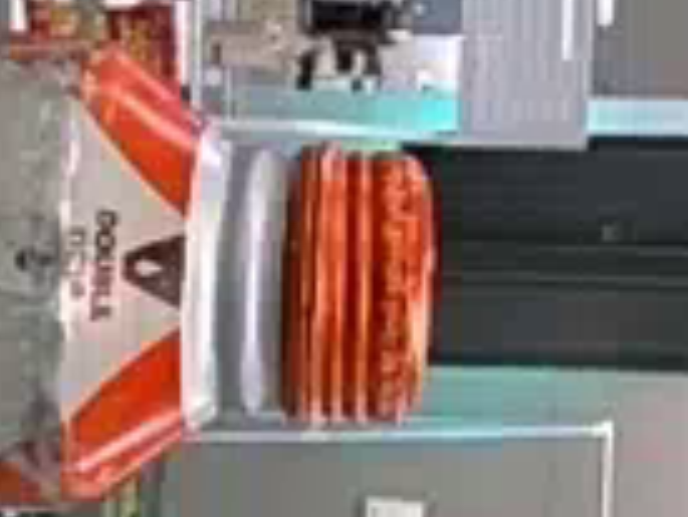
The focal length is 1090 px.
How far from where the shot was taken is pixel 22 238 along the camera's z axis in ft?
0.406

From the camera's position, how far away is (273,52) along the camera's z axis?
144.3 cm

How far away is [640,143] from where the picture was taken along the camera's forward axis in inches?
62.98

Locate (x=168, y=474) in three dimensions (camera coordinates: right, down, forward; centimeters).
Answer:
(-37.5, 46.2, 233.4)

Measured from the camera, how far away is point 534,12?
1647 mm

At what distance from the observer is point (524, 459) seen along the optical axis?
2.268 m

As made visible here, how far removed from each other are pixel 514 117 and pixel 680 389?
853 millimetres

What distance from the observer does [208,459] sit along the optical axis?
2.323 m

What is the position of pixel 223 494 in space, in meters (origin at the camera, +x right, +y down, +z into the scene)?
(-0.256, 0.503, 2.325)

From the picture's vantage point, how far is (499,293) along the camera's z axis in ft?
5.045

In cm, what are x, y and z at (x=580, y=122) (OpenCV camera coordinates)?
(35.9, -20.7, 165.1)

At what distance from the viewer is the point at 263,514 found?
7.609ft

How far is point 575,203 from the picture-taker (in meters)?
1.523
